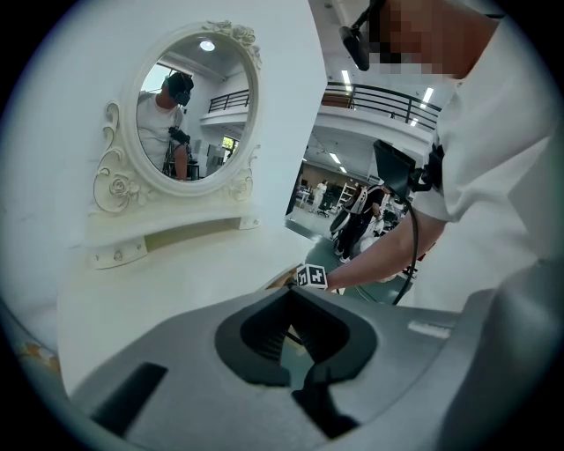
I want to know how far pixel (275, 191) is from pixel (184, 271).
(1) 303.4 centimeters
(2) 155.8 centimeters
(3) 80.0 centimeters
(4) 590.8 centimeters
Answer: 3
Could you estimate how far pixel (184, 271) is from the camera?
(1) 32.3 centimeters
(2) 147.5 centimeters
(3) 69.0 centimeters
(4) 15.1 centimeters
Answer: 1
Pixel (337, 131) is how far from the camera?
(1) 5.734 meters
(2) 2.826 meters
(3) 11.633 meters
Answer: 2
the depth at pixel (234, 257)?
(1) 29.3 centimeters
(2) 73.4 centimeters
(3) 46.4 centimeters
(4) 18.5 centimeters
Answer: 3
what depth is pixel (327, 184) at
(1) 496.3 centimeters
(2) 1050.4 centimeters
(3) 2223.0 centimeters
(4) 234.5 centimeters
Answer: 1
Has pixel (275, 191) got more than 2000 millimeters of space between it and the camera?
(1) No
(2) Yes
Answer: 1
